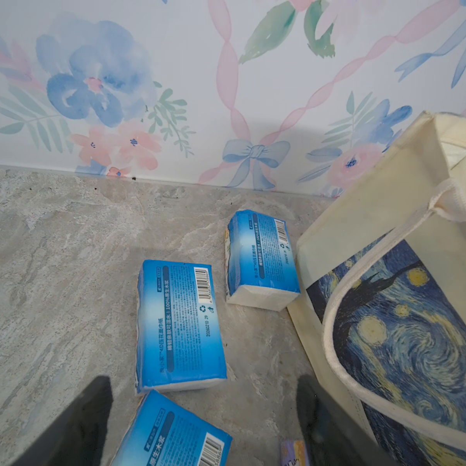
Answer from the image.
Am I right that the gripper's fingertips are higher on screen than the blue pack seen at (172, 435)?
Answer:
yes
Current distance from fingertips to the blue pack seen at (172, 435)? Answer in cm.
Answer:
17.8 centimetres
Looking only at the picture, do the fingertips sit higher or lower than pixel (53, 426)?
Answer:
higher
